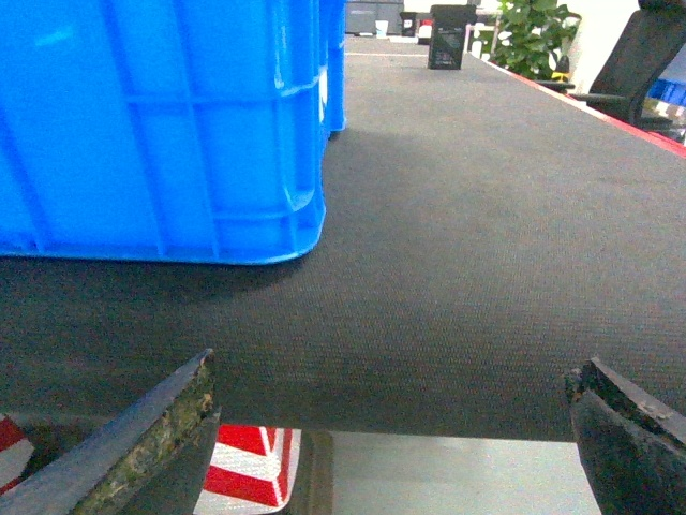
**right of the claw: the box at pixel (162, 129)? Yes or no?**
no

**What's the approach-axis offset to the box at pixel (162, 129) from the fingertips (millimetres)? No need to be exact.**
116

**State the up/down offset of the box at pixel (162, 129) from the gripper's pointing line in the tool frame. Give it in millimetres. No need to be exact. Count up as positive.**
+28

